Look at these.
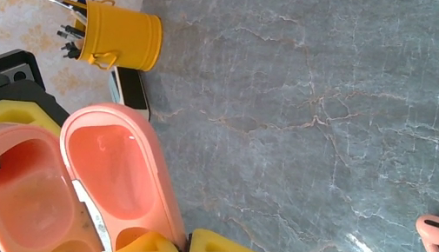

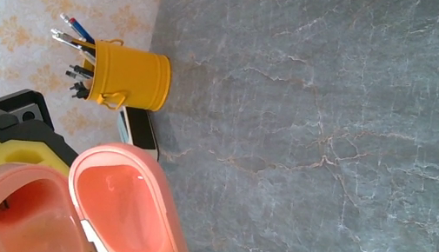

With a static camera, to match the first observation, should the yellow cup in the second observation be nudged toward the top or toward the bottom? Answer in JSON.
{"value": "toward the top"}

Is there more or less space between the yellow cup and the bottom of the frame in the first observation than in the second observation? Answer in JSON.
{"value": "more"}

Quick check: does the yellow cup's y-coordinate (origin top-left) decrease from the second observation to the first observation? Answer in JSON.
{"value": "yes"}

